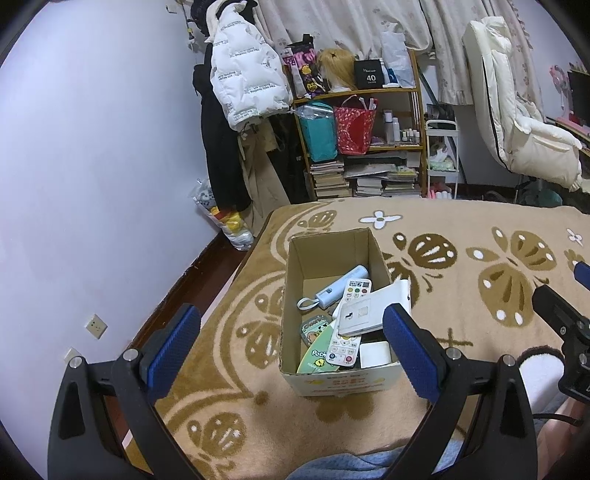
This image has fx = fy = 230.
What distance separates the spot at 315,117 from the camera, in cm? about 102.8cm
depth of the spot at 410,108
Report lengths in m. about 1.077m
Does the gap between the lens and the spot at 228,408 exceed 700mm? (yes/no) no
